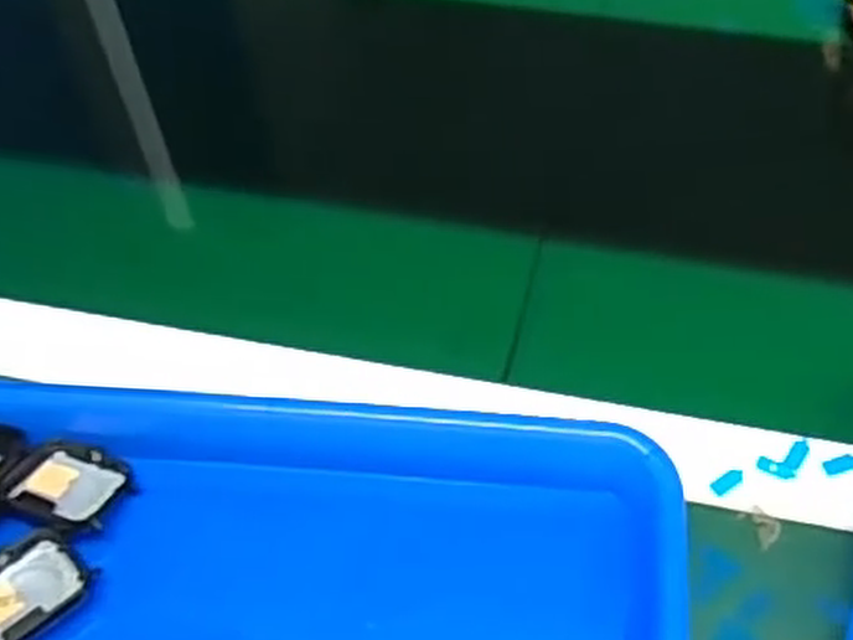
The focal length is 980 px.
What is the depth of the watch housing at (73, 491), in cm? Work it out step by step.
Endpoints: (3, 485), (132, 485)
Physical span ≈ 5.3 cm
Span in the image = 132 − 3 = 129 px
Distance = focal length × physical span / span in the image = 980 × 5.3 / 129 = 40.3 cm
